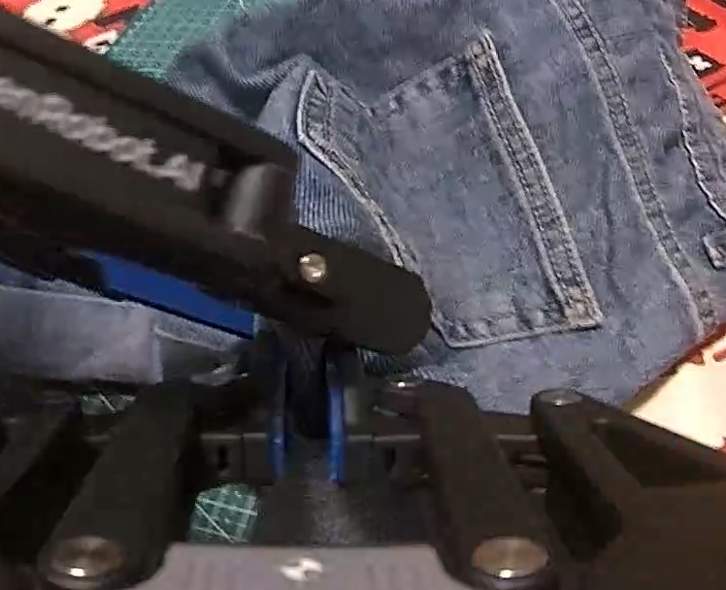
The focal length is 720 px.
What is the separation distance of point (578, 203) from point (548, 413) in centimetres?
19.2

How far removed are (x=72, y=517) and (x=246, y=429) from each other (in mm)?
35

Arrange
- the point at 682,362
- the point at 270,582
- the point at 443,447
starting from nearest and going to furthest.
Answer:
the point at 270,582 < the point at 443,447 < the point at 682,362

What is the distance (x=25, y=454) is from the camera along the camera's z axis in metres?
0.074

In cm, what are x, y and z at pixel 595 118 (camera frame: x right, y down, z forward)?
(9.2, -6.6, 26.7)

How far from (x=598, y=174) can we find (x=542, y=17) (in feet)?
0.218

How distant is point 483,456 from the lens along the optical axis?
0.267ft

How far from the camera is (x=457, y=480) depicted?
76 mm

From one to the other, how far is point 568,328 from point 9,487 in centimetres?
21.4

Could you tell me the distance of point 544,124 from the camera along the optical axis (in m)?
0.265

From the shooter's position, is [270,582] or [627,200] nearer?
[270,582]

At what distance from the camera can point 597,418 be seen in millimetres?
90

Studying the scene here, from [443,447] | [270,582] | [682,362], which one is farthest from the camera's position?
[682,362]

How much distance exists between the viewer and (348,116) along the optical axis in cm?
25.6

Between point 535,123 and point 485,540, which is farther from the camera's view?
point 535,123

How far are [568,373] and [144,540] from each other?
0.657 ft

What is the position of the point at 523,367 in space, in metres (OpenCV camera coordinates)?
(0.055, 0.026, 0.244)

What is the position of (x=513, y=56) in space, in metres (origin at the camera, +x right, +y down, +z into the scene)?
(0.060, -0.091, 0.266)

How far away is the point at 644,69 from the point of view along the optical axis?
27.2 cm

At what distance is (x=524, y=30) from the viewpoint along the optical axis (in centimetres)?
26.7

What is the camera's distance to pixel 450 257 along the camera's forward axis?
0.871 ft

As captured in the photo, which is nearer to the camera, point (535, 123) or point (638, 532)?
point (638, 532)

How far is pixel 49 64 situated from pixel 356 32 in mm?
206
